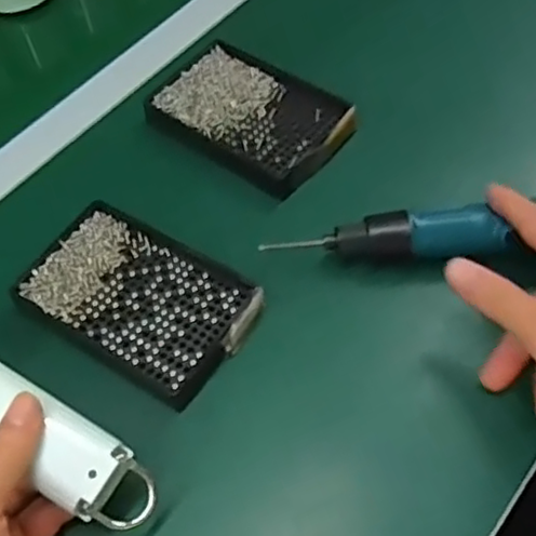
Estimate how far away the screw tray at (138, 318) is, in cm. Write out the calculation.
Edge pixels: (55, 242), (230, 356)
True size ≈ 13.3 cm
Size in pixels = √((230 - 55)² + (356 - 242)²) = 209 px
Focal length ≈ 700 px
Depth = focal length · true size / size in pixels = 700 · 13.3 / 209 = 44.5 cm
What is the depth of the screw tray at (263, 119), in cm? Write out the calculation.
Edge pixels: (177, 72), (327, 162)
True size ≈ 13.3 cm
Size in pixels = √((327 - 177)² + (162 - 72)²) = 175 px
Depth = focal length · true size / size in pixels = 700 · 13.3 / 175 = 53.2 cm
